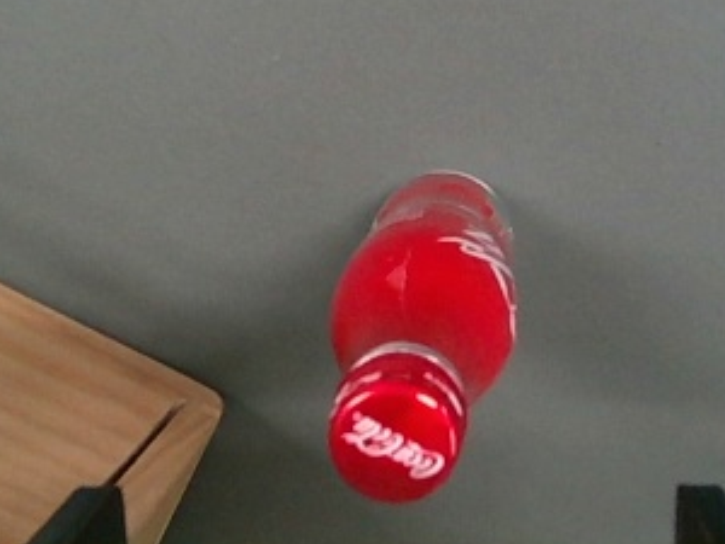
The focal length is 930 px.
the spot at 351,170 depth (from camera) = 36.8 cm
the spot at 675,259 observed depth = 36.3 cm
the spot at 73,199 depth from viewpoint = 38.5 cm
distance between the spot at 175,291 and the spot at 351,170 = 8.9 cm
